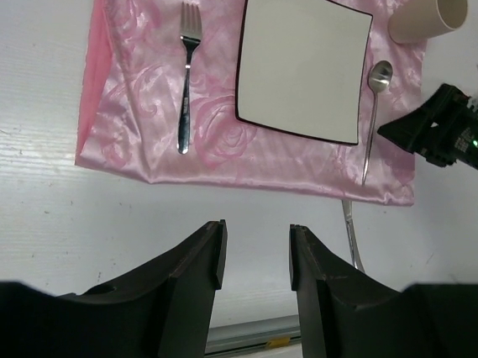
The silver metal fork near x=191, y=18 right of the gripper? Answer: No
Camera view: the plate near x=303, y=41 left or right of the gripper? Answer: Right
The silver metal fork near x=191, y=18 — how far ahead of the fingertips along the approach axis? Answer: 353 mm
